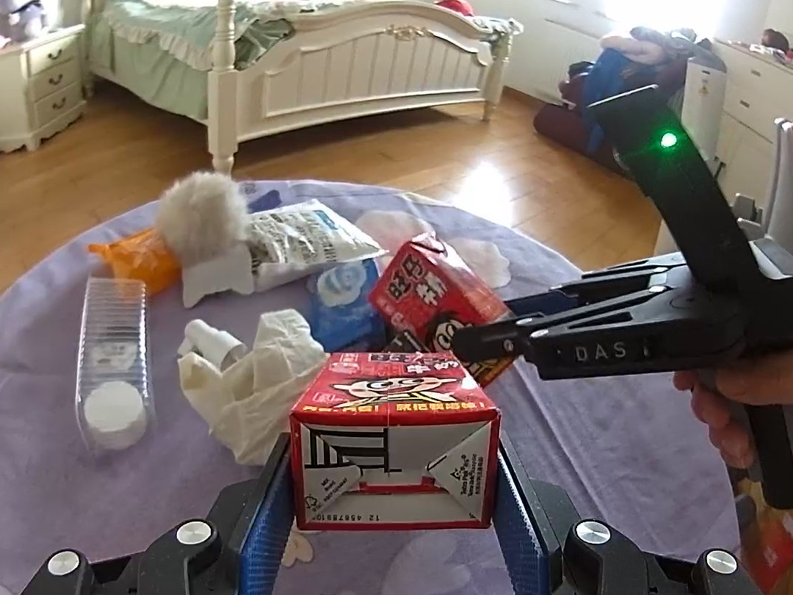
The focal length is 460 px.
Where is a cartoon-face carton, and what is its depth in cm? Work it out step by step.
Position in the image: (391, 447)
Opposite edges: (290, 444), (498, 439)
Apparent size = √((498 - 290)² + (444 - 439)²) = 208 px
True size ≈ 4.7 cm
Distance = focal length × true size / apparent size = 460 × 4.7 / 208 = 10.4 cm
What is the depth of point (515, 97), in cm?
309.1
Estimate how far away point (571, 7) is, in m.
2.486
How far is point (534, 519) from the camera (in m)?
0.082
